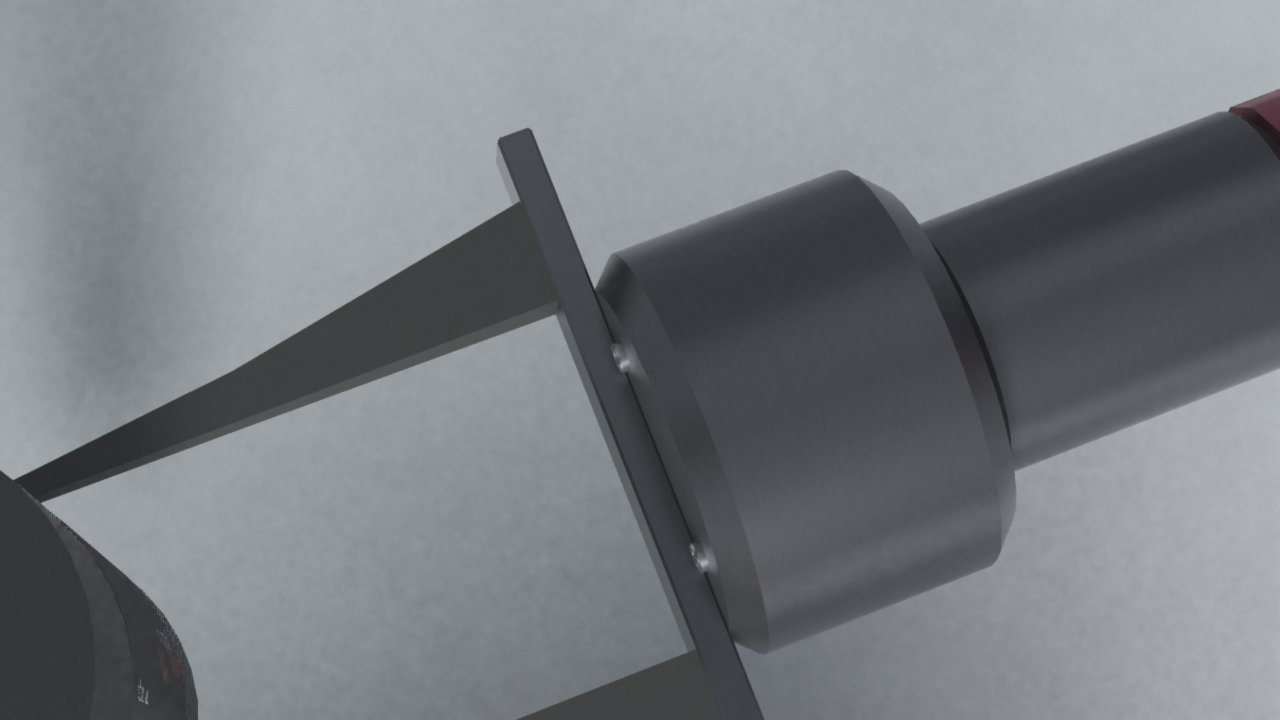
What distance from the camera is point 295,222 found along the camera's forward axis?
0.628 m

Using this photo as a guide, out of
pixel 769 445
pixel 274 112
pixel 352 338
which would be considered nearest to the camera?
pixel 769 445

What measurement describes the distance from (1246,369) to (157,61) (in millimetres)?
283

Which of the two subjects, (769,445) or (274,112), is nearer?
(769,445)

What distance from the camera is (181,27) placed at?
63.2 cm

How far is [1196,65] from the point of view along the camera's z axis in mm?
631

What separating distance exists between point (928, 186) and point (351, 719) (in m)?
0.176

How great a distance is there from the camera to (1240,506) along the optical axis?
2.041 ft

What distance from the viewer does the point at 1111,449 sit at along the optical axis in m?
0.623

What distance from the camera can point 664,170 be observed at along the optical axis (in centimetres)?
62.9

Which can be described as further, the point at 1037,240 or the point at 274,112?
the point at 274,112

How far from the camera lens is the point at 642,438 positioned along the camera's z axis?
1.459ft

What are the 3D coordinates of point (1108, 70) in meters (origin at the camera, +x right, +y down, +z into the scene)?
(0.106, -0.066, 0.631)

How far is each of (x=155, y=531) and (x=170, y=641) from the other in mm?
187

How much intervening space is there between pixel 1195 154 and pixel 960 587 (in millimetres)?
191

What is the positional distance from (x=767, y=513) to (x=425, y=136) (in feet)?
0.762

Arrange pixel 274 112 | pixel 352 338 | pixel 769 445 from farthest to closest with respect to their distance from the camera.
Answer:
pixel 274 112 > pixel 352 338 > pixel 769 445

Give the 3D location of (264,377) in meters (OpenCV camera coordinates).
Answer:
(-0.060, 0.003, 0.445)

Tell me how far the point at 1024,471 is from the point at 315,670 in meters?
0.164

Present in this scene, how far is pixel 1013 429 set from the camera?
44.2cm

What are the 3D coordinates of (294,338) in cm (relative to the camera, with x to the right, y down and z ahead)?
(-5.5, -0.3, 44.6)

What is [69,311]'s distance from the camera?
0.626 meters

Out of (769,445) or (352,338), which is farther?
(352,338)
